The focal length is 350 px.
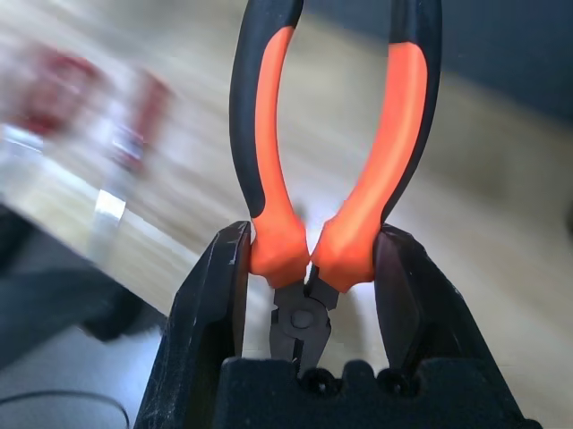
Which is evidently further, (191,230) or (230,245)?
(191,230)

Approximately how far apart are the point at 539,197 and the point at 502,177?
3.2 centimetres

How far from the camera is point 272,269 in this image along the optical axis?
114 millimetres

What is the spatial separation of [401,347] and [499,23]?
238 mm

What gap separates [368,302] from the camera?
0.290 m

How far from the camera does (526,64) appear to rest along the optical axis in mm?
242

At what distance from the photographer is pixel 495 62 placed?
0.254 metres

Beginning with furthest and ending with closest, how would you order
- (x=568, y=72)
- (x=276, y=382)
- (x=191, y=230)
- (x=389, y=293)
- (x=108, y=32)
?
(x=108, y=32), (x=191, y=230), (x=568, y=72), (x=389, y=293), (x=276, y=382)

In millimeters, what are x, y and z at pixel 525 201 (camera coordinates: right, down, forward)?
(204, -11, 291)

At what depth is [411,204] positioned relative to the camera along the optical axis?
0.303m

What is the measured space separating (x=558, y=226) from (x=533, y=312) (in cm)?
7.3

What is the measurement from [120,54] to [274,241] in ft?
1.228

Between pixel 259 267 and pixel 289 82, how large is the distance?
0.913 feet

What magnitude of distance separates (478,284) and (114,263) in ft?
1.026

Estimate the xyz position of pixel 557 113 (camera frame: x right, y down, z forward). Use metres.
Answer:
(0.209, -0.076, 0.262)

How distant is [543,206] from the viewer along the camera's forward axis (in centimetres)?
28.8

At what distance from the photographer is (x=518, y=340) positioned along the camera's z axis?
270mm

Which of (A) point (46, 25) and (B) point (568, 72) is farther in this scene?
(A) point (46, 25)

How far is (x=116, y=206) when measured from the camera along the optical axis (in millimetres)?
334

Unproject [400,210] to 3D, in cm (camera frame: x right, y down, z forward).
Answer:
(10.3, -0.4, 30.3)

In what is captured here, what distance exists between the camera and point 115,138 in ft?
1.165

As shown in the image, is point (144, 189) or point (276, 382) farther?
point (144, 189)

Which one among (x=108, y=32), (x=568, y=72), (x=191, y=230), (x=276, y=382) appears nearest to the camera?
(x=276, y=382)
